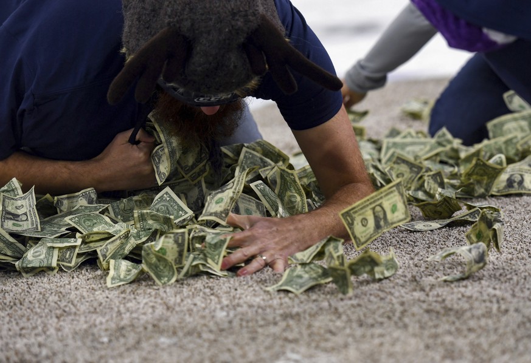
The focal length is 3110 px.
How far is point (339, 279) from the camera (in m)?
4.83
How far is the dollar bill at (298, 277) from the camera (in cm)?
486.6
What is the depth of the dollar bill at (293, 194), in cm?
519.3
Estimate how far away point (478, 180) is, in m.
5.41
